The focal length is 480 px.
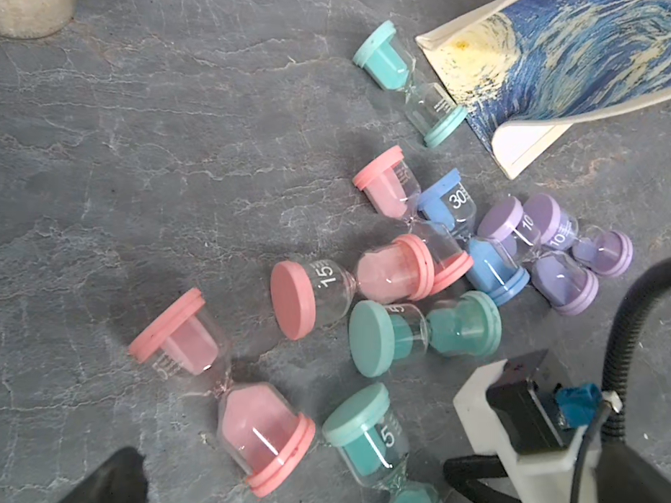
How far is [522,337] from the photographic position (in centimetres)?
40.5

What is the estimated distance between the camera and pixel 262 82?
0.360 meters

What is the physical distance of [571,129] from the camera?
0.520 metres

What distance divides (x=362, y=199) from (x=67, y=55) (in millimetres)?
215

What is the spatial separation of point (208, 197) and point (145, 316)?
78 mm

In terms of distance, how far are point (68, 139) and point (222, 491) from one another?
0.675ft

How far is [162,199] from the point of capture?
0.306m

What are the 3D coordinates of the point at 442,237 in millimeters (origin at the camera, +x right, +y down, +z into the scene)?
(84, -11, 373)

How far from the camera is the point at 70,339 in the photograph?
10.58 inches

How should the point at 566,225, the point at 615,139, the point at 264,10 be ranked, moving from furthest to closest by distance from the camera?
the point at 615,139
the point at 566,225
the point at 264,10

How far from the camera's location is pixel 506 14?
0.378m

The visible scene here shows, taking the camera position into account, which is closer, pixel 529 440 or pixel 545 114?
pixel 529 440

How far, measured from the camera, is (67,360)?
26.6 centimetres

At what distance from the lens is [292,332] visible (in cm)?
29.6

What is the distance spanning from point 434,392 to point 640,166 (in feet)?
1.347

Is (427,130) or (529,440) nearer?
(529,440)

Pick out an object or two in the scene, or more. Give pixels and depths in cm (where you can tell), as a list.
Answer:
- blue hourglass (467, 230): 39.2 cm
- pink hourglass (349, 277)
- purple hourglass (538, 255): 40.8 cm

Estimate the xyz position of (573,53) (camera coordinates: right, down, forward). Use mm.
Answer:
(210, -163, 395)
